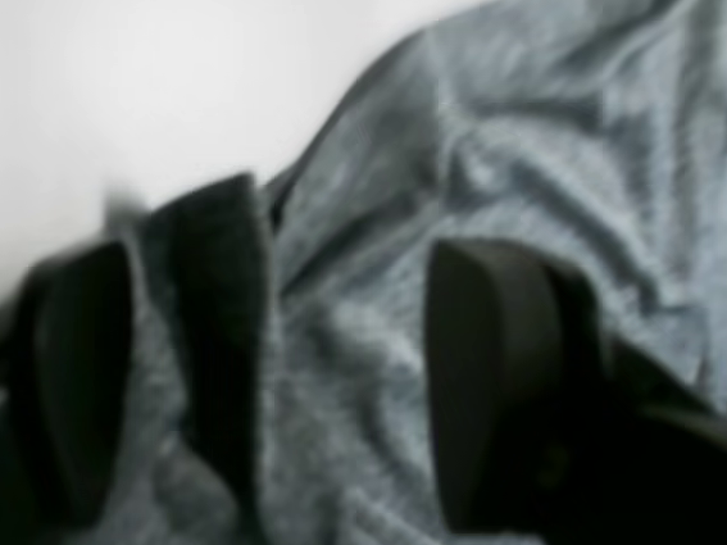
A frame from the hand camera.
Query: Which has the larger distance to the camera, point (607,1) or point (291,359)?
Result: Point (607,1).
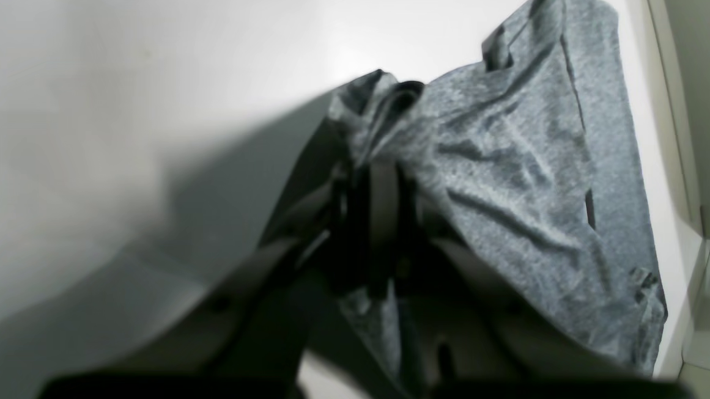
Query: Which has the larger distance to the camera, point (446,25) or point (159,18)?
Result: Point (446,25).
